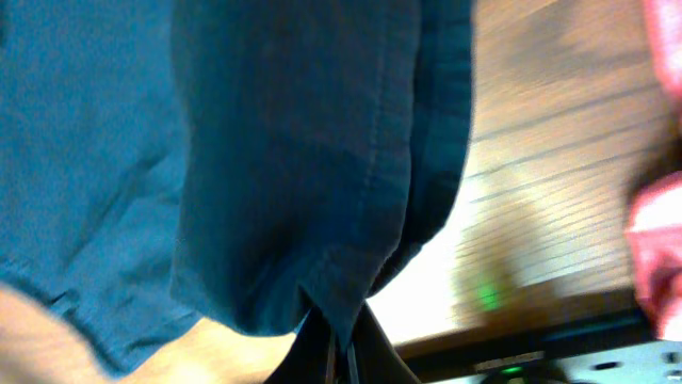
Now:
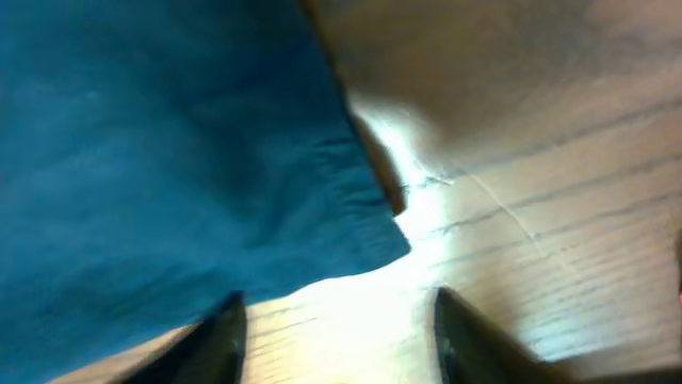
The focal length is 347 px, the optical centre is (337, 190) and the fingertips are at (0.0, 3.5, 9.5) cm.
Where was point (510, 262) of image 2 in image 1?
[511, 204]
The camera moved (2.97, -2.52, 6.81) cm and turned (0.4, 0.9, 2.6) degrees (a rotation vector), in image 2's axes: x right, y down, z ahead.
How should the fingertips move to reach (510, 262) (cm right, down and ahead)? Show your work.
Match in image 1: (511, 204)
Lens distortion: small
Without the rotation = (511, 204) rotated by (-0.4, -0.9, -2.6) degrees = (505, 199)
Shift in y = 199 - 262 = -63 px
Pixels from centre = 199 - 190 = 9 px
Depth = (focal length * move down - pixels from centre * move ahead) / shift = (347 * (-2.52) - 9 * 6.81) / (-63) = (-874.44 - 61.29) / (-63) = -935.73 / (-63) = 14.9 cm
Right of the camera = (x - centre x) * depth / focal length = (510 - 337) * 14.9 / 347 = 7.4 cm
Down from the camera = (y - centre y) * depth / focal length = (262 - 190) * 14.9 / 347 = 3.1 cm
From the fingertips = (right, down, depth) - fingertips = (7.4, 3.1, 14.9) - (0.0, 3.5, 9.5) = (7.4, -0.4, 5.4) cm
Would closing now pinch that exact spot? no
